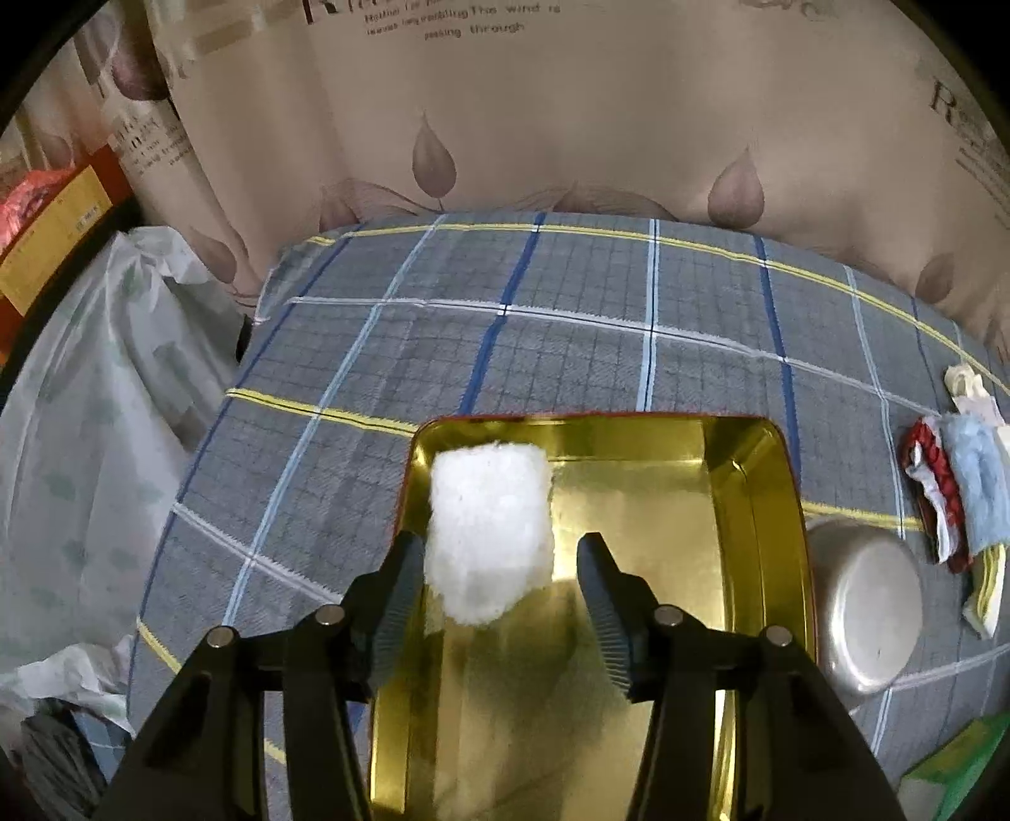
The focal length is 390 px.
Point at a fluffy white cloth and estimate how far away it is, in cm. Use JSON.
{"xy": [486, 537], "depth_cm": 14.9}
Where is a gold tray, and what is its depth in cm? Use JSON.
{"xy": [767, 505], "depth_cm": 14.9}
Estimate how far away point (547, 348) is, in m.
0.243
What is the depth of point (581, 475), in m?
0.197
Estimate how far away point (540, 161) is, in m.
0.280
